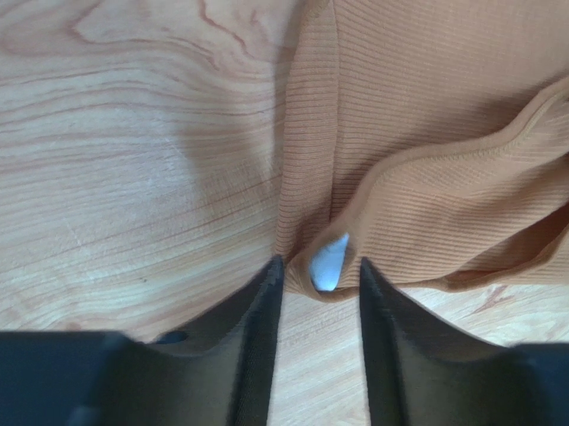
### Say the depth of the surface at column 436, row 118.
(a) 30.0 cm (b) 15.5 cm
b

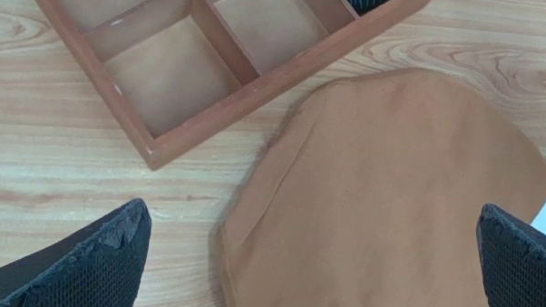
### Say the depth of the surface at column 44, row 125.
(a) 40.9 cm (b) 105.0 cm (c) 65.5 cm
a

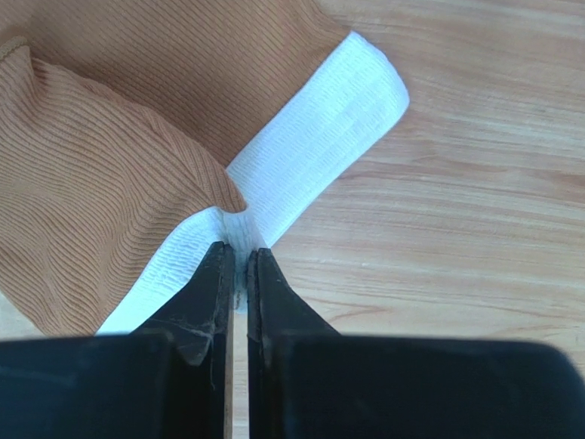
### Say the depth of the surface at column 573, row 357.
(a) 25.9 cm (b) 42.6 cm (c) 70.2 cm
a

